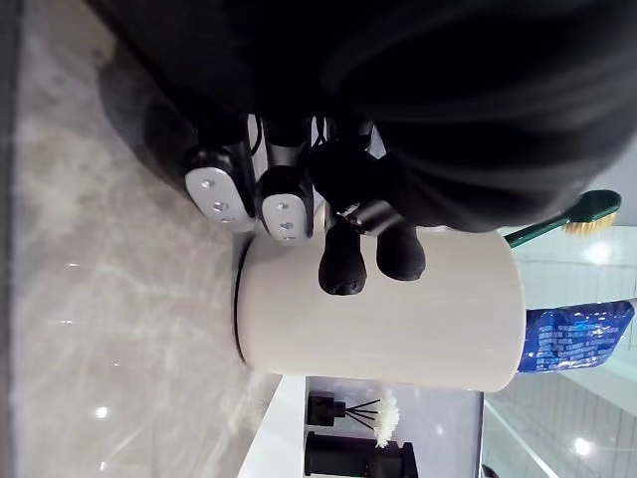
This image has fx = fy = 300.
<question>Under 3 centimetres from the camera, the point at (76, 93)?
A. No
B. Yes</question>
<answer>A</answer>
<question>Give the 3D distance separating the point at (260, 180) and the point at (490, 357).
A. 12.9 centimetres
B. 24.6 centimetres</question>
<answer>A</answer>
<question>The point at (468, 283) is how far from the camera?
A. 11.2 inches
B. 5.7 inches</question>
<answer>B</answer>
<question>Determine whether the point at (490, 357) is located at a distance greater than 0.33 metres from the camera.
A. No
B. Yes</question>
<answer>A</answer>
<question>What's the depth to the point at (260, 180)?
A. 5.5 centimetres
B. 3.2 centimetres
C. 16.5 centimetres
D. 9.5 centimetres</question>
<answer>D</answer>
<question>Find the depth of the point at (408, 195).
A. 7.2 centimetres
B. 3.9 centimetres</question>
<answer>A</answer>
